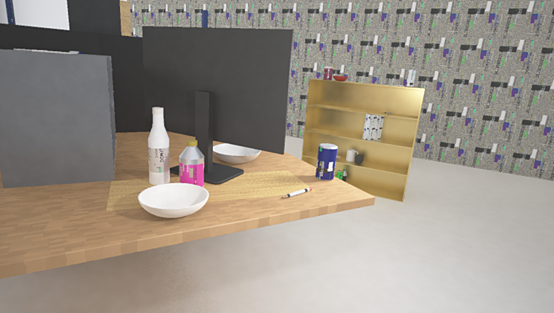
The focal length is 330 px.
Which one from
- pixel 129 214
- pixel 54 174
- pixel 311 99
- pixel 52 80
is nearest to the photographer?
pixel 129 214

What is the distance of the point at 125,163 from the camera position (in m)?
1.173

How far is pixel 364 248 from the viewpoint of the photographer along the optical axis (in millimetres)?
1920

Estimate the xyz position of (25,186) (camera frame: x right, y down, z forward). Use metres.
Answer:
(-0.704, 0.083, 0.918)

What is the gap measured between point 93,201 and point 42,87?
0.335 metres

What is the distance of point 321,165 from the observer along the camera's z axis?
114.1cm

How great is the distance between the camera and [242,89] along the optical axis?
100.7cm

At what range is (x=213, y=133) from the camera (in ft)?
3.585

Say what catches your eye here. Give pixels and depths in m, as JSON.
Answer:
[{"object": "bottle", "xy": [159, 150], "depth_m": 0.972}, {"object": "bowl", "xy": [235, 151], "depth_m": 1.379}, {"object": "monitor", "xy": [219, 88], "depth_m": 1.045}]

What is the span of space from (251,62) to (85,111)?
1.618ft

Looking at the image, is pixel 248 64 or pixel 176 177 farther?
pixel 176 177

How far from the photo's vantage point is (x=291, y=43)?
35.69 inches

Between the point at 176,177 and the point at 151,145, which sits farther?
the point at 176,177

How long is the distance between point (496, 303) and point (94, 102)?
184.8cm

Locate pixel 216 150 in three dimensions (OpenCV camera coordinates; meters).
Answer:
(-0.244, -0.025, 1.325)

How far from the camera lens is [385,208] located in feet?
8.233

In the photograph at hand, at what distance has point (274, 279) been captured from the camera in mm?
1579

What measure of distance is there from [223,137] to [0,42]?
1.046 meters
